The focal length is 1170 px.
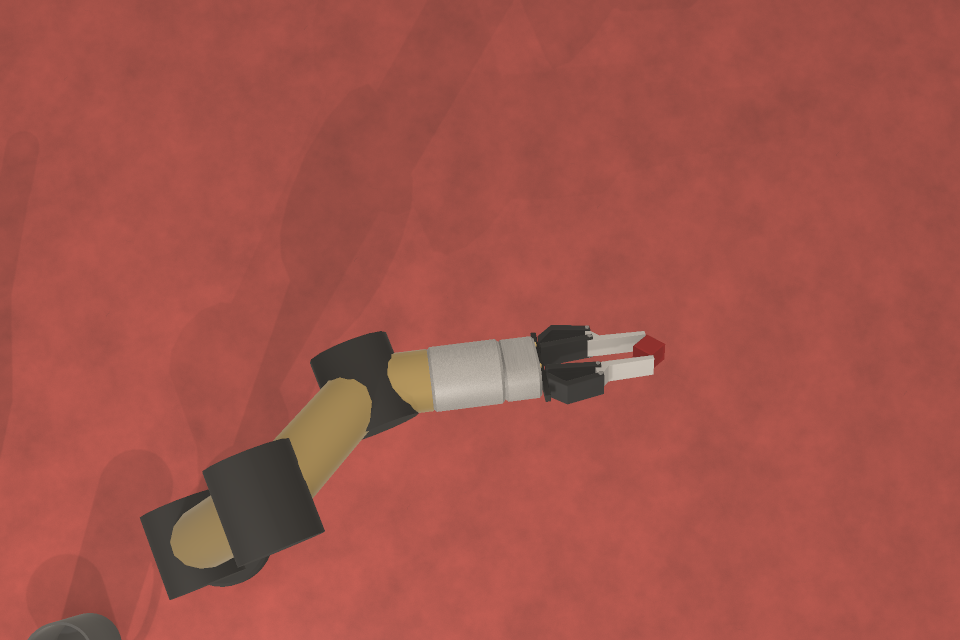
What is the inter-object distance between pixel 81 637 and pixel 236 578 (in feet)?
0.68

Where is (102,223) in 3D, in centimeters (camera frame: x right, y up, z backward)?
(-48.8, 12.5, -150.7)

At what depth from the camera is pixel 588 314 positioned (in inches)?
58.77

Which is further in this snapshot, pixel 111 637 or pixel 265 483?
pixel 111 637

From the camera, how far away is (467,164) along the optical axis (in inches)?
59.93

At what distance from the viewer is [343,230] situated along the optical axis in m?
1.51

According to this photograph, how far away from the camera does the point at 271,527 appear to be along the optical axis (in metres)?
1.04

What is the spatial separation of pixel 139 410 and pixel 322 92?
47.4 cm

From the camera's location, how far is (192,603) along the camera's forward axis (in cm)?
143.4

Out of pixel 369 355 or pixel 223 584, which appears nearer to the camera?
pixel 369 355

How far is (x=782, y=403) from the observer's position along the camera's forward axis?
147.7 cm

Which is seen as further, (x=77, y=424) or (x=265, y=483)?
(x=77, y=424)

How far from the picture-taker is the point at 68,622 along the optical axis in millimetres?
1329

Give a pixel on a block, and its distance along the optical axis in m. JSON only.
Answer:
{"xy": [649, 349], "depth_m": 1.231}

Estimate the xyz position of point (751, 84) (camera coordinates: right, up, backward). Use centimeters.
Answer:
(35.9, 31.1, -154.2)

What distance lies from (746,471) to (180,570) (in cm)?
69.6

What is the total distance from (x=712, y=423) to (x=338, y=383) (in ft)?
1.74

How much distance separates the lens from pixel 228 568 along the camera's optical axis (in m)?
1.23
